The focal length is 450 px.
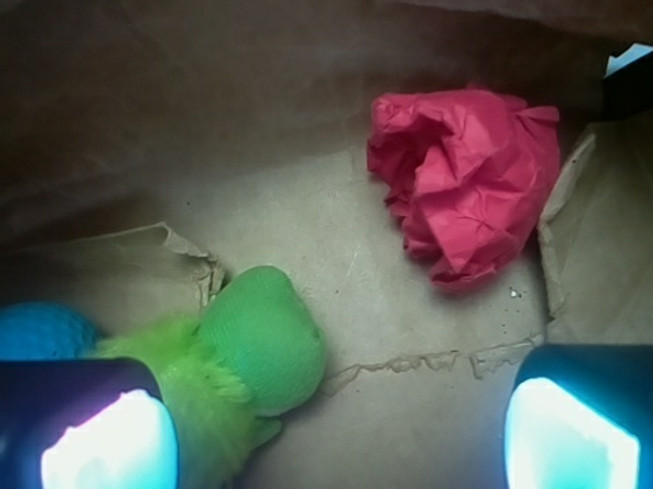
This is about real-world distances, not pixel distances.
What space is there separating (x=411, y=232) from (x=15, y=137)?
0.374 ft

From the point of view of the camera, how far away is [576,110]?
14.8 cm

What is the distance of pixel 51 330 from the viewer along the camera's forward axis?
110 mm

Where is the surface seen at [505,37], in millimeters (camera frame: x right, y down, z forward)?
(54, -63, 132)

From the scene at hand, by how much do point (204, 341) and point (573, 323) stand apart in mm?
106

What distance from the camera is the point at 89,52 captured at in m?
0.109

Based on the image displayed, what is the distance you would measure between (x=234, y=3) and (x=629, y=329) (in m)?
0.148

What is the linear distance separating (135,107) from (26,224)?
0.183 feet

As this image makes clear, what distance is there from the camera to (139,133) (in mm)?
137

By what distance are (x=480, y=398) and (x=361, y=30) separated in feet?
0.375

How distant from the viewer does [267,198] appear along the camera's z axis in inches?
5.92

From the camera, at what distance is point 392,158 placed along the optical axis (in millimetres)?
117

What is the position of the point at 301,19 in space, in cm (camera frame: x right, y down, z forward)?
(-0.7, -6.3, 12.2)

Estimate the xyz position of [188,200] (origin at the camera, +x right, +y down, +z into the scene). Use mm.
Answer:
(-46, -15, 150)

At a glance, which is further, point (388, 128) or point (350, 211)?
point (350, 211)

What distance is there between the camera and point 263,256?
0.146 metres

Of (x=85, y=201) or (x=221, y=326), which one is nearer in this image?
(x=221, y=326)

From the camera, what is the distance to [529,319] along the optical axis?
0.139 m

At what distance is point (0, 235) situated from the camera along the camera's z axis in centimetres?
14.1

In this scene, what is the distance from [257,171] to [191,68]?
3.9cm
